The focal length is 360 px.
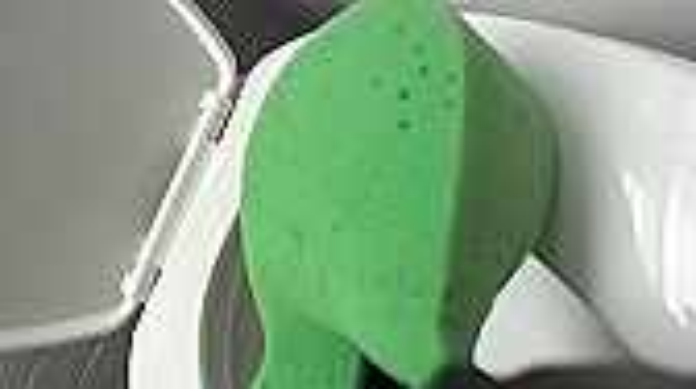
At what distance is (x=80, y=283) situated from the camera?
33.5 centimetres

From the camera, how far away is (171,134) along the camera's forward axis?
1.119 ft

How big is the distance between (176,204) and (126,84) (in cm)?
11.7

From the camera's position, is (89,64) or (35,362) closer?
(89,64)

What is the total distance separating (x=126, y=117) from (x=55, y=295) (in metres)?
0.17

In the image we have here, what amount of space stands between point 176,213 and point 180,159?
52 mm

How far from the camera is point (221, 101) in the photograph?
335 mm

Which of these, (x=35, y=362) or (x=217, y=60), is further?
(x=35, y=362)

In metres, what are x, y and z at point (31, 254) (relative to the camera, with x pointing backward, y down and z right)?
(-0.319, 0.051, -0.273)

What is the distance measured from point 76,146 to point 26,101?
52mm

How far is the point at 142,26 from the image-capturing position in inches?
12.30

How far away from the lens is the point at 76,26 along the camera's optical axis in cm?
30.7

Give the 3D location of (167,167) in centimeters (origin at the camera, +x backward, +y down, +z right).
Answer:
(-34.5, -2.9, -16.3)

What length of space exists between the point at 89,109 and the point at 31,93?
4.5cm

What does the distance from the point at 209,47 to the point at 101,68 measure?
97 millimetres

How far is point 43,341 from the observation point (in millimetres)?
315

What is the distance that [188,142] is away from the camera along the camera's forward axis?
34.3 centimetres

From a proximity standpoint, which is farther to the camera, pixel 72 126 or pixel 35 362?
pixel 35 362

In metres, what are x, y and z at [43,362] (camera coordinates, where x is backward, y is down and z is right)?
(-0.629, 0.289, -0.517)

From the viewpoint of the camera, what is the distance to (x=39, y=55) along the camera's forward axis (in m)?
0.31

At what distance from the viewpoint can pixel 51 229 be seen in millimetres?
325
